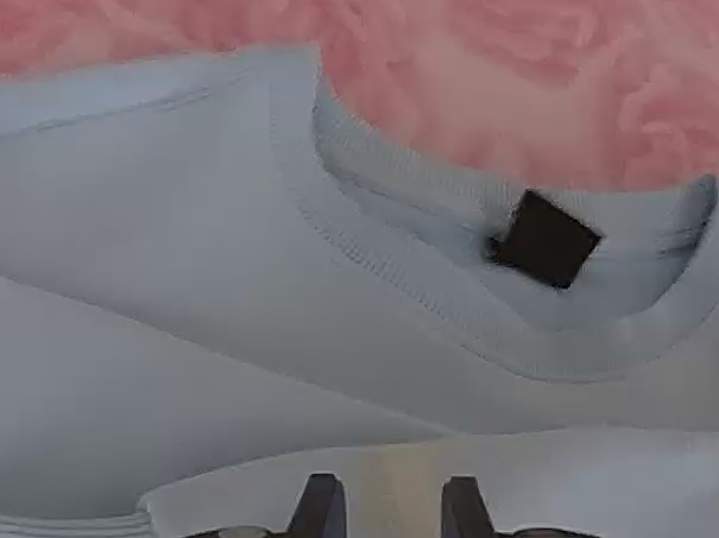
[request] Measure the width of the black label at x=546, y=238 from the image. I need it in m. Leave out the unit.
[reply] 0.028
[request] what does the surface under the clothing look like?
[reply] it has a blotchy, swirly pattern in shades of pink.
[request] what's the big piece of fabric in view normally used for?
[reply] it's a top that someone wears on their upper body.
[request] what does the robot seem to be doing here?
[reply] probably folding or handling a piece of clothing
